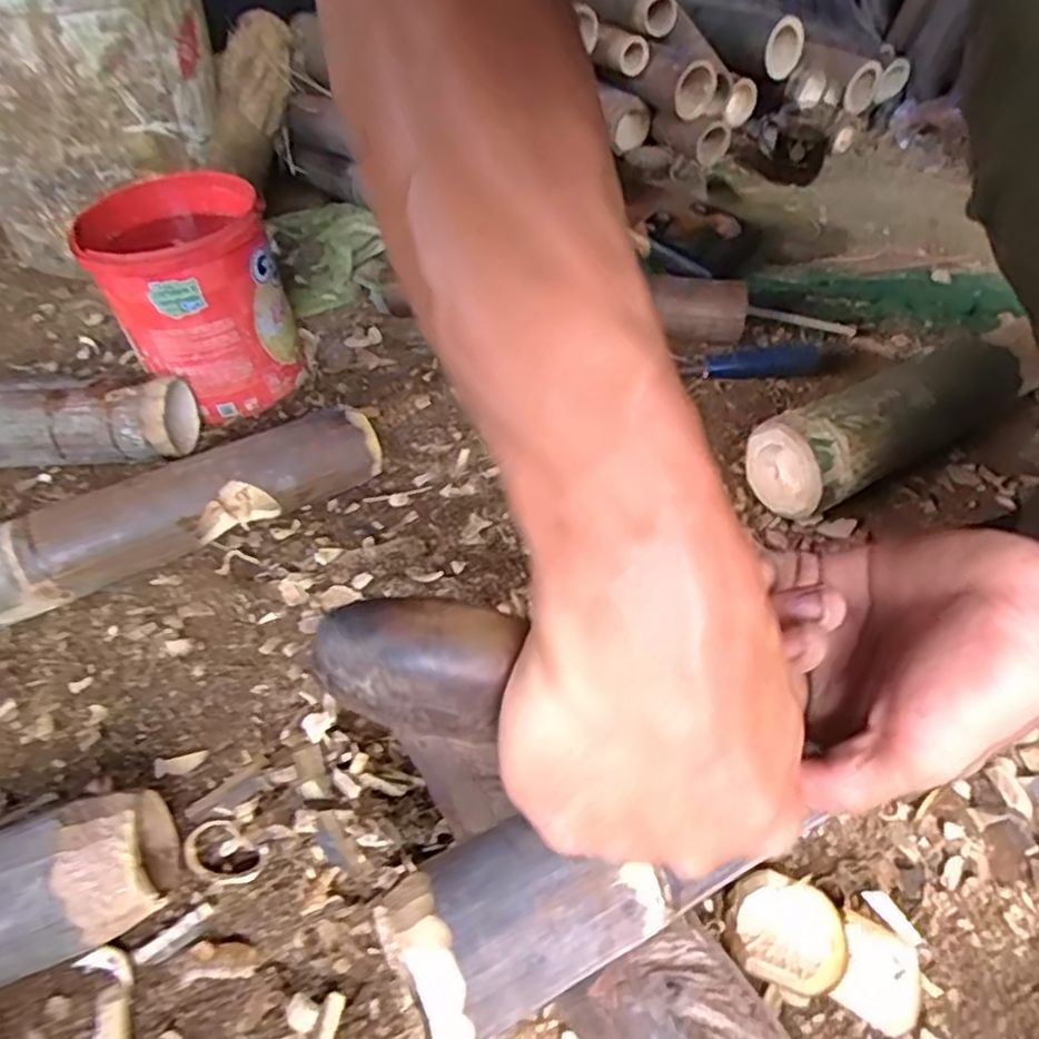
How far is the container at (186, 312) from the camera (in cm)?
61.9
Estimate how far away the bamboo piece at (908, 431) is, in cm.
57.5
